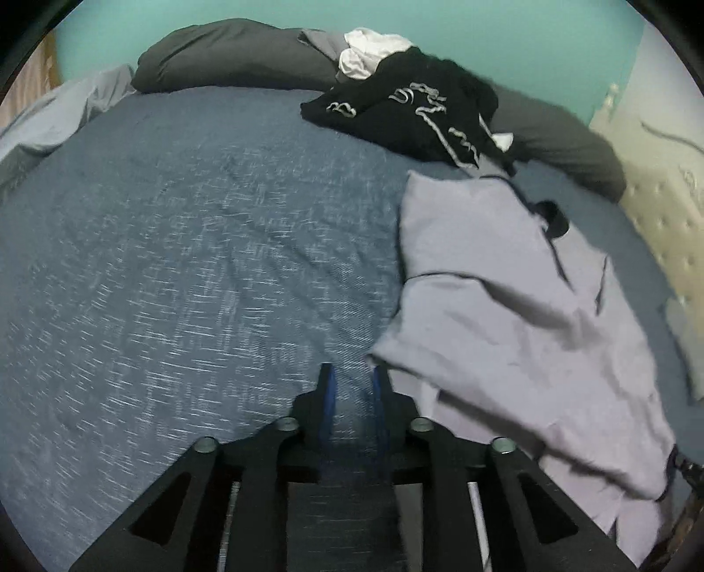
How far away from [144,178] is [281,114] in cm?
28.5

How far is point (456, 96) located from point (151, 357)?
24.61 inches

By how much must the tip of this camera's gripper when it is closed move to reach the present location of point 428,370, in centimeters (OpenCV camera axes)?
(4.5, 0.7, 2.4)

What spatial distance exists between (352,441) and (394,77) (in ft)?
1.879

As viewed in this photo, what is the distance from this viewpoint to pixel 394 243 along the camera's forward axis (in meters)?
0.247

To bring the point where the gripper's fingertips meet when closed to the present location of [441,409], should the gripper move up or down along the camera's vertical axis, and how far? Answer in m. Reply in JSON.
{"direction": "down", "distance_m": 0.034}

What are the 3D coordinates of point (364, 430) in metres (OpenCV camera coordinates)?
(0.006, 0.078, 0.148)

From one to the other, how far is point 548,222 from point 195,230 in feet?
1.597

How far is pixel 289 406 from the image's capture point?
0.482 feet

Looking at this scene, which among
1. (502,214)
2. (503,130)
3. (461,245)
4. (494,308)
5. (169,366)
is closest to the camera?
(169,366)

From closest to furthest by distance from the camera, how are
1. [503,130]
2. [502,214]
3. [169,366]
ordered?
[169,366] → [502,214] → [503,130]

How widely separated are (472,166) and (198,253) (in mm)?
465

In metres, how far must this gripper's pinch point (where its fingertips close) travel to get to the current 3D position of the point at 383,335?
0.046

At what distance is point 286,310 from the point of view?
182 mm

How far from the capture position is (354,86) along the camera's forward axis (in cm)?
40.7

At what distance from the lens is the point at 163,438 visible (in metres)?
0.114

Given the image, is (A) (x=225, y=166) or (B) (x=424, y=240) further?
(A) (x=225, y=166)

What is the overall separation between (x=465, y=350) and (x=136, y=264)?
0.261 metres

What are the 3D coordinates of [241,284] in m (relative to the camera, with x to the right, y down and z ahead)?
(-0.081, -0.012, 0.186)

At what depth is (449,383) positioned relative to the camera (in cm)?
15.2

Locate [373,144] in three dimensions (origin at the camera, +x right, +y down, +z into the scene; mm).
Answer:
(32, -247, 380)

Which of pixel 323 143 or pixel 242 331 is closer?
pixel 242 331

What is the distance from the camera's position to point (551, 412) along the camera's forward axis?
0.492 ft

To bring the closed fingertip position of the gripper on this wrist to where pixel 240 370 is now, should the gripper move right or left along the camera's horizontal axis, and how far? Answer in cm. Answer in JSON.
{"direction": "left", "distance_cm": 6.9}

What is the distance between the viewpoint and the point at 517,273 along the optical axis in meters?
0.198

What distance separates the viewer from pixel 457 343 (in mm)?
164
